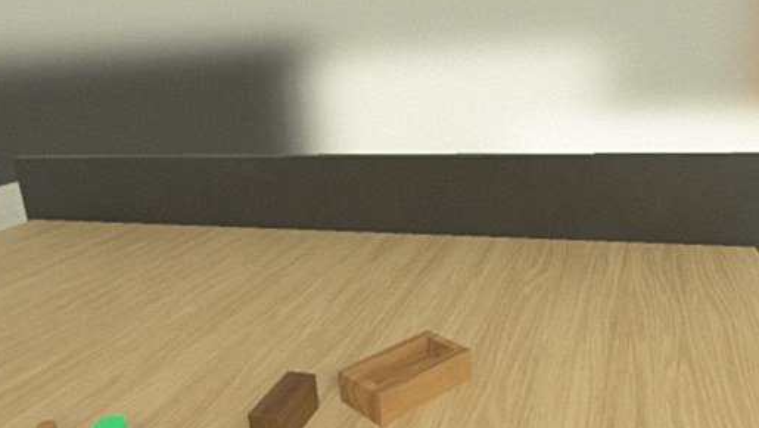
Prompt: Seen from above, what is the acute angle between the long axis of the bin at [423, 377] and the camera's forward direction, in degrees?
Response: 53°

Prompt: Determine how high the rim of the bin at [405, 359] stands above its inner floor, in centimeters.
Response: 1.6 cm

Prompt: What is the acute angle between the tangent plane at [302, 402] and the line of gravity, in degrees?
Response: 1°

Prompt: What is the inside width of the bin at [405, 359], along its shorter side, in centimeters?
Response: 3.2 cm

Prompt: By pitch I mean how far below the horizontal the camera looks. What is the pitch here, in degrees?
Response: 15°

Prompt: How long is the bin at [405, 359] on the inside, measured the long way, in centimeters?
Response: 7.0 cm

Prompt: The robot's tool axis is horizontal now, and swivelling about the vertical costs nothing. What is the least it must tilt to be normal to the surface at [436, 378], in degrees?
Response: 0°

